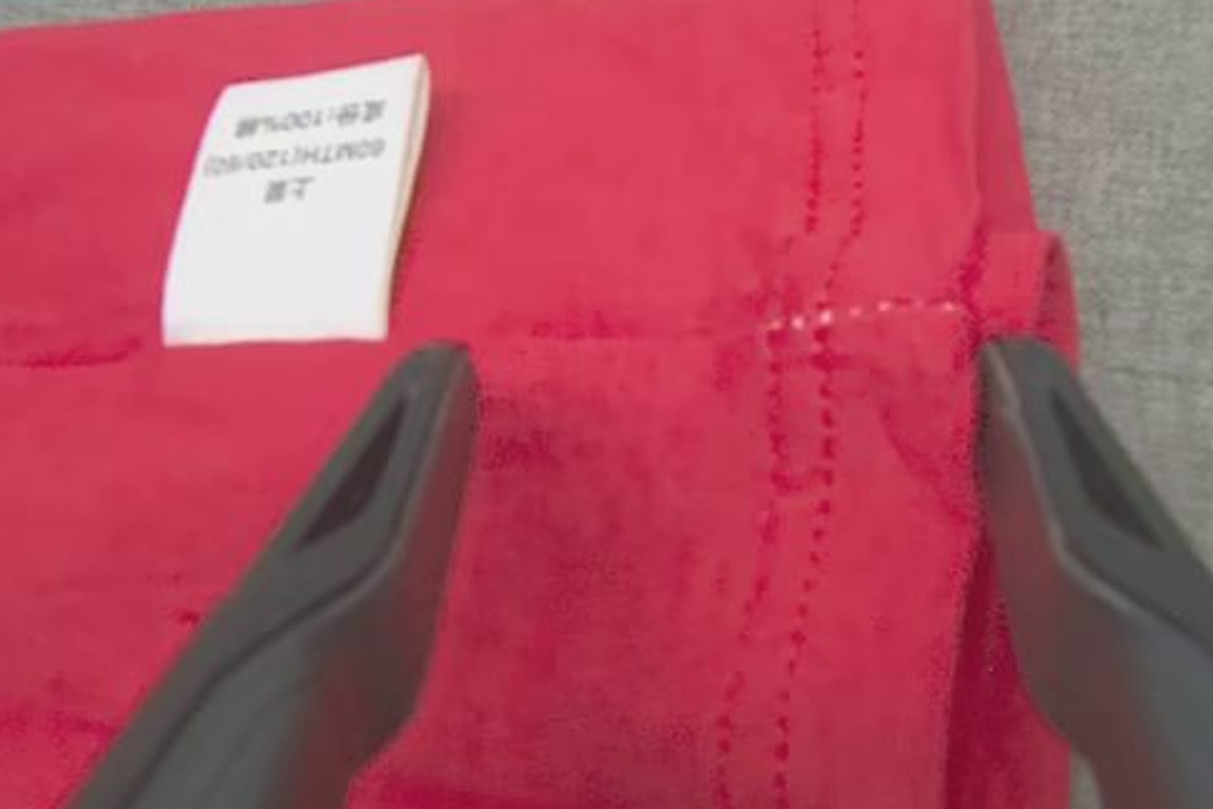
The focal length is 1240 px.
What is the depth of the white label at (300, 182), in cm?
14.1
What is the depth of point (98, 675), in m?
0.123
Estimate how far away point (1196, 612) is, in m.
0.077
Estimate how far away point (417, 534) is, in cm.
8.9
